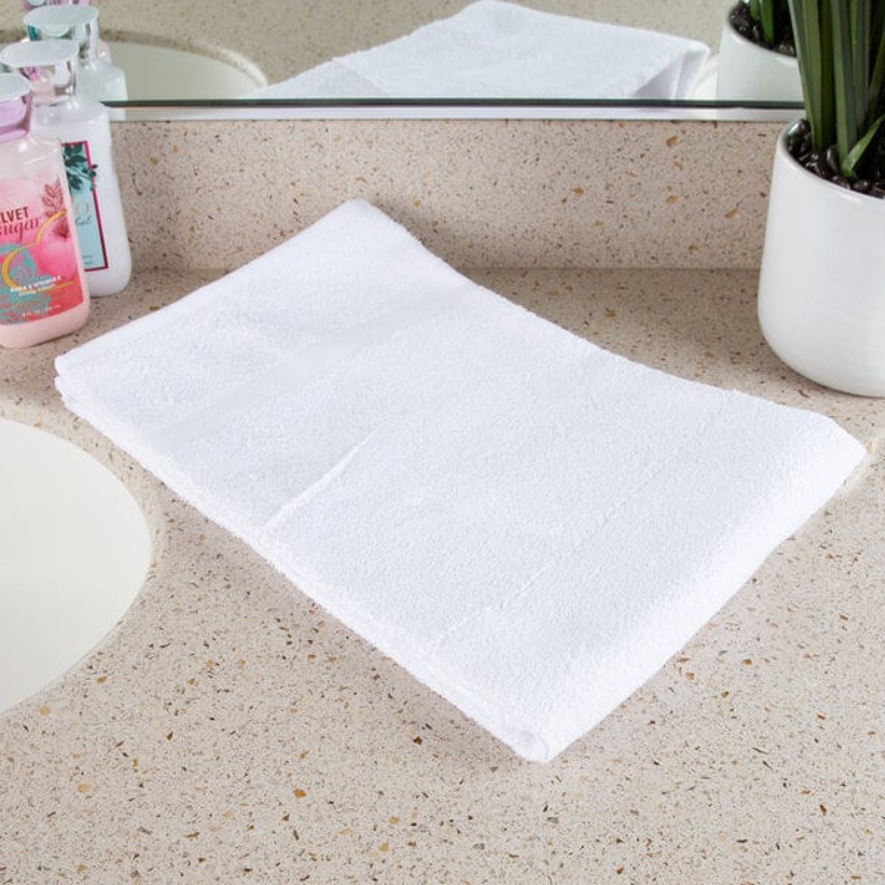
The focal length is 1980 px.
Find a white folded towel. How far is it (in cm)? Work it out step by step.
Pixel: (457, 468)
Opposite edges: (98, 338), (747, 574)
Size in the image = sqrt((747 - 98)**2 + (574 - 338)**2) = 691 px
Real size ~ 42.0 cm
Depth = focal length * real size / size in the image = 1980 * 42.0 / 691 = 120.3 cm
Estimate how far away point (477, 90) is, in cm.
138.0
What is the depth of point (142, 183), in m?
1.405
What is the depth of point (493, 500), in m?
1.175
